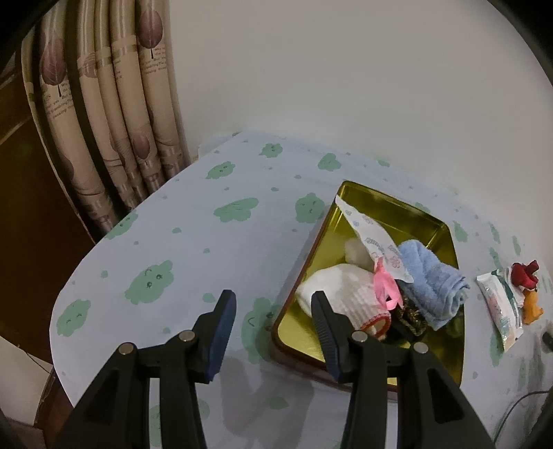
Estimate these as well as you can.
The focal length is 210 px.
**Question:** The tin at (446, 235) or point (246, 84), farther from camera? Reply in plain English.
**Answer:** Point (246, 84) is the more distant one.

**Question:** 0.33 m: is point (309, 118) farther than that from the camera? Yes or no?
**Answer:** Yes.

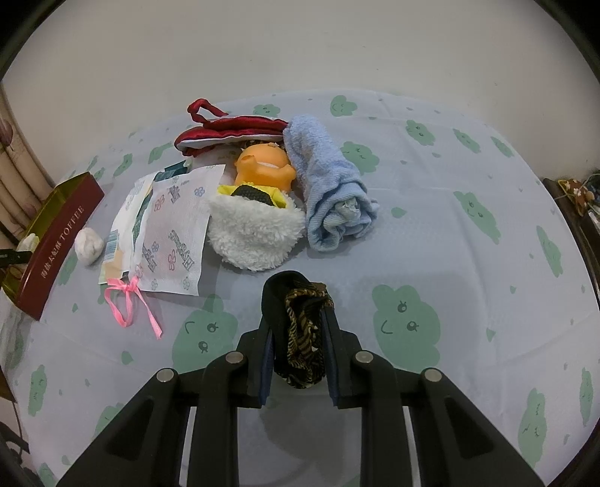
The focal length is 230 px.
**Question:** The red pouch at (229, 133) or the rolled blue towel at (330, 187), farther from camera? Reply in plain English.
**Answer:** The red pouch is the more distant one.

**Question:** 0.08 m: is the tablecloth at (450, 232) farther than that from the camera? Yes or no?
**Answer:** Yes.

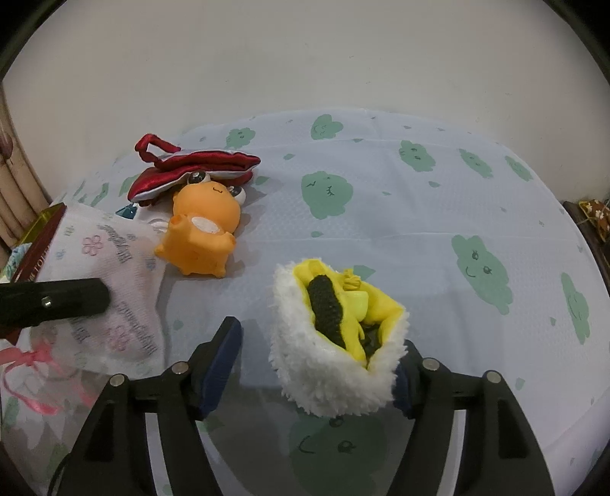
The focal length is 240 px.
**Question:** The red bag at (191, 167) or the fluffy slipper at (336, 336), farther from camera? Reply in plain English.
**Answer:** The red bag is the more distant one.

**Question:** 0.3 m: is point (366, 185) farther than that from the camera? Yes or no?
**Answer:** No.

